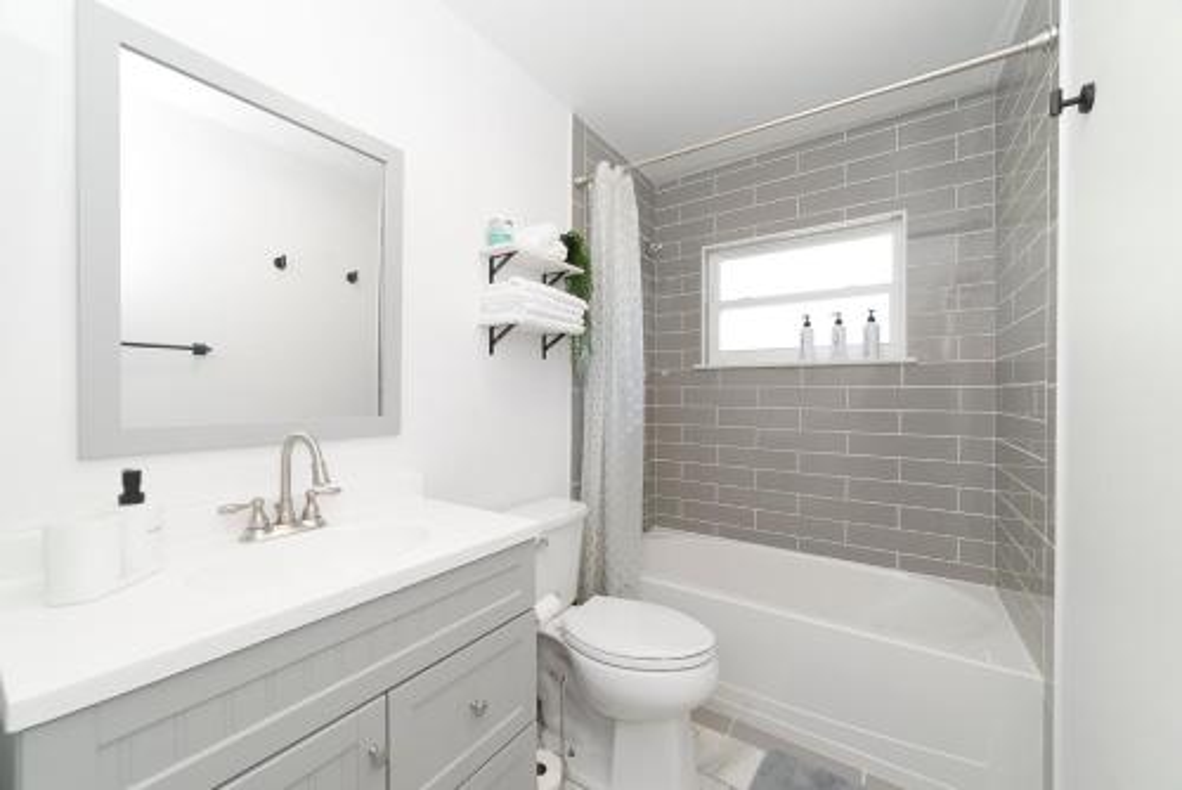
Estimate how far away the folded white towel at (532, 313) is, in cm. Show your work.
Opposite edges: (480, 315), (582, 314)
True span ≈ 35.8 cm
Apparent span = √((582 − 480)² + (315 − 314)²) = 102 px
Focal length ≈ 480 px
Depth = focal length × true span ÷ apparent span = 480 × 35.8 ÷ 102 = 168.5 cm
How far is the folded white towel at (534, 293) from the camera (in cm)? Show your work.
Opposite edges: (482, 294), (587, 303)
True span ≈ 36.6 cm
Apparent span = √((587 − 482)² + (303 − 294)²) = 105 px
Depth = focal length × true span ÷ apparent span = 480 × 36.6 ÷ 105 = 167.3 cm
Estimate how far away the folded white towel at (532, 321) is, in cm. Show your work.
Opposite edges: (480, 317), (584, 326)
True span ≈ 36.4 cm
Apparent span = √((584 − 480)² + (326 − 317)²) = 104 px
Depth = focal length × true span ÷ apparent span = 480 × 36.4 ÷ 104 = 168.0 cm
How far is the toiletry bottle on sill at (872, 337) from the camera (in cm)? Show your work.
Opposite edges: (871, 309), (871, 359)
True span ≈ 23.1 cm
Apparent span = 359 − 309 = 50 px
Depth = focal length × true span ÷ apparent span = 480 × 23.1 ÷ 50 = 221.8 cm
